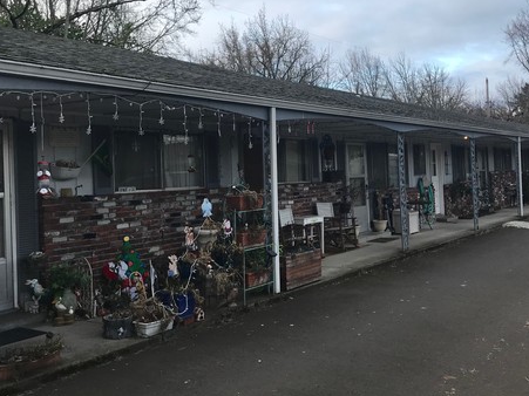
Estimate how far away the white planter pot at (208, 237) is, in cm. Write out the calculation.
Edges: (195, 231), (218, 231)
Real size ~ 30.2 cm
Apparent size = 218 - 195 = 23 px
Focal length ~ 560 px
Depth = focal length * real size / apparent size = 560 * 30.2 / 23 = 735.3 cm
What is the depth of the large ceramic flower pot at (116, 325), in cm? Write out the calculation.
Edges: (102, 327), (133, 327)
Real size ~ 32.9 cm
Apparent size = 133 - 102 = 31 px
Depth = focal length * real size / apparent size = 560 * 32.9 / 31 = 594.3 cm
